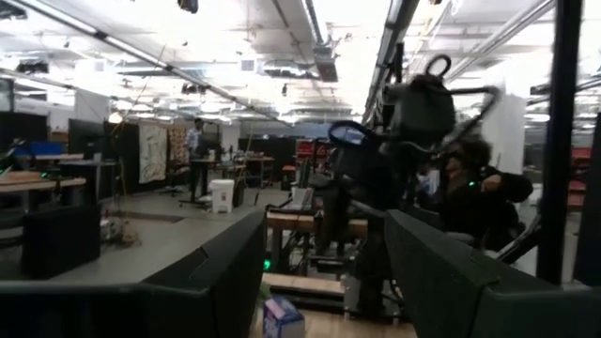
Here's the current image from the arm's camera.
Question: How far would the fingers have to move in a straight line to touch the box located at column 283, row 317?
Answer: 40.9cm from the fingertips.

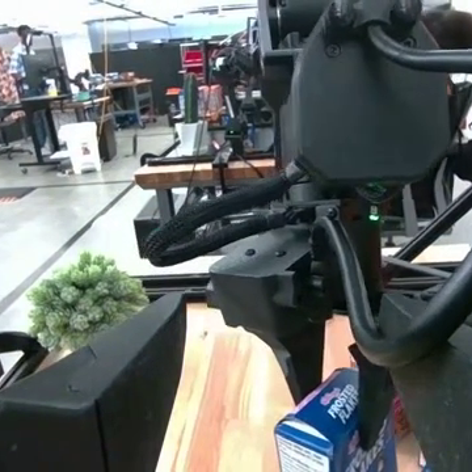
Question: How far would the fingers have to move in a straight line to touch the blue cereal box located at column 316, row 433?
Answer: 15.1cm from the fingertips.

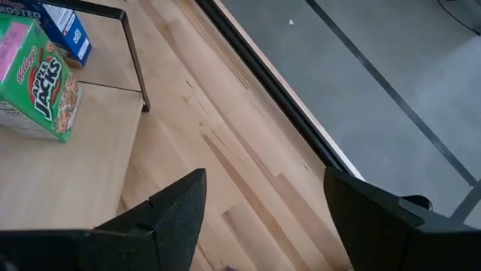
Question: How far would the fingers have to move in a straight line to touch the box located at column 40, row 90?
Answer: 24.1cm from the fingertips.

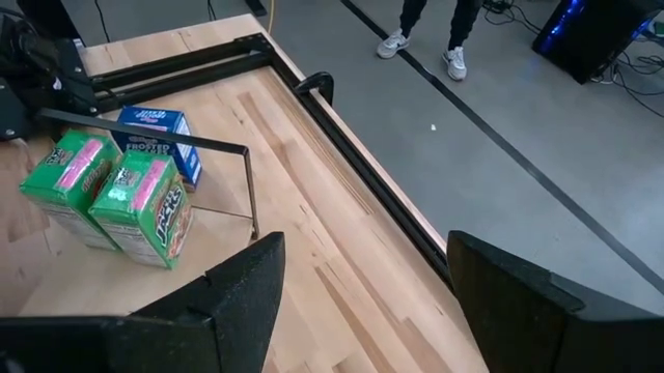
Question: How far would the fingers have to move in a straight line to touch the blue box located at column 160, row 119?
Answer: 38.0cm from the fingertips.

